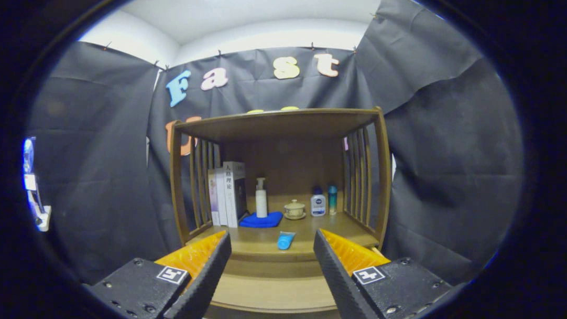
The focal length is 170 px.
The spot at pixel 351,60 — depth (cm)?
About 106 cm
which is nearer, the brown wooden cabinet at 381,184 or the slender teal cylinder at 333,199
The brown wooden cabinet
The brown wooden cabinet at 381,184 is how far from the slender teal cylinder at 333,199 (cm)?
About 33 cm
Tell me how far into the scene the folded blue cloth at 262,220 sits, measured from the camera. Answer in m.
About 0.58 m
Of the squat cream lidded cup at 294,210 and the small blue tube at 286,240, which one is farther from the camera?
The squat cream lidded cup
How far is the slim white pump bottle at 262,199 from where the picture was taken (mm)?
About 656 mm
